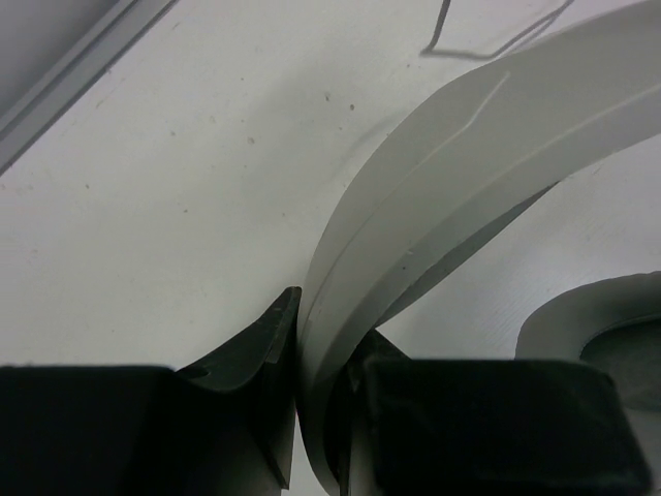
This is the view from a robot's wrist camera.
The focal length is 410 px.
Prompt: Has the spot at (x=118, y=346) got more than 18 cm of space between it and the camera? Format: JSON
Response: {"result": true}

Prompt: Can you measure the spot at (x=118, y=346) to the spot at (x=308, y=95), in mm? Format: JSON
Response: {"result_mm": 324}

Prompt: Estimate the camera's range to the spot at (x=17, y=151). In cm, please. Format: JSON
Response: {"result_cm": 43.4}

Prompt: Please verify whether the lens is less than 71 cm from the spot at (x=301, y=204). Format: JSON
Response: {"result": true}

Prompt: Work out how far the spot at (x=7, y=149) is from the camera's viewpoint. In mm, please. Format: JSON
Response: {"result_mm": 436}

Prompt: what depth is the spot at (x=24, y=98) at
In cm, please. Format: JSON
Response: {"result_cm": 43.9}

